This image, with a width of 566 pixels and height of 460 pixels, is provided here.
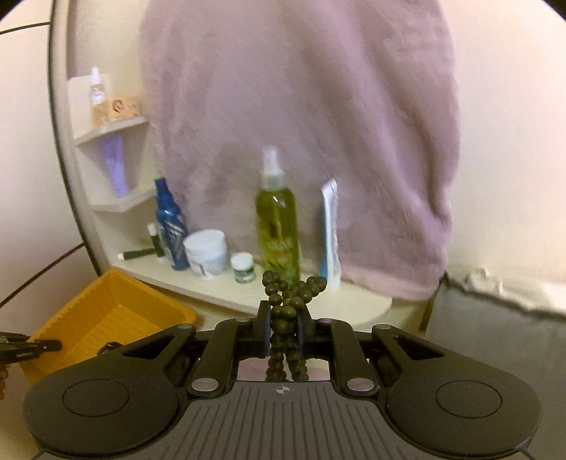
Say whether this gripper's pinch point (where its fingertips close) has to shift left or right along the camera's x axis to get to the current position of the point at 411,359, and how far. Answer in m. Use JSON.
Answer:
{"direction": "right", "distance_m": 0.041}

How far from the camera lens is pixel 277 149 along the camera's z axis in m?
0.256

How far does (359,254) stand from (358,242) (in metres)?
0.015

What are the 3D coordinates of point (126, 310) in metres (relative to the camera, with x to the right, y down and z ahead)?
(-0.314, 0.150, 0.402)

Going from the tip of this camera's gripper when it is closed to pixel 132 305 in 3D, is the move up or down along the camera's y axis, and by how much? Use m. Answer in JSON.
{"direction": "down", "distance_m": 0.098}

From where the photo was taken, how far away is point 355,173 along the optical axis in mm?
230

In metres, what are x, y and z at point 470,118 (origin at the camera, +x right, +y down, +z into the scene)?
(0.202, -0.126, 0.171)

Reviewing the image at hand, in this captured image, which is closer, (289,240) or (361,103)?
(361,103)

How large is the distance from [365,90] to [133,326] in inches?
19.82

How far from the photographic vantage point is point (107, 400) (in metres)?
0.039

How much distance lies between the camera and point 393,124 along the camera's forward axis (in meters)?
0.185

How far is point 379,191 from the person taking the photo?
22.4cm

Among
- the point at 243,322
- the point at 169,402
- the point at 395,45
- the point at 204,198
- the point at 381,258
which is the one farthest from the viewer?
the point at 204,198

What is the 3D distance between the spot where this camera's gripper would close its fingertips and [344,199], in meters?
0.160

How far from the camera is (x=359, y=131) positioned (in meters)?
0.202

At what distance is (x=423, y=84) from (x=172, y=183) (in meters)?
0.363

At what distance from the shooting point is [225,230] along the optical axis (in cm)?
35.8

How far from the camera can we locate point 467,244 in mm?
230

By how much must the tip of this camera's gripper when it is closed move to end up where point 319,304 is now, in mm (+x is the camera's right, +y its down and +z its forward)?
(45, 43, 144)

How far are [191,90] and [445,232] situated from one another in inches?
13.75

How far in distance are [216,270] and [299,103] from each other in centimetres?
25.2

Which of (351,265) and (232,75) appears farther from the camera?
(351,265)

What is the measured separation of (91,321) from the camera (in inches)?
13.84

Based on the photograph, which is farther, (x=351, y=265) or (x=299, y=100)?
(x=351, y=265)

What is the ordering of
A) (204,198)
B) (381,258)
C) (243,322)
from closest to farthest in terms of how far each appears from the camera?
1. (243,322)
2. (381,258)
3. (204,198)

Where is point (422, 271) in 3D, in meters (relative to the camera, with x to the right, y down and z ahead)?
(0.170, 0.041, 0.247)

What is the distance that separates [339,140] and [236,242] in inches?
8.48
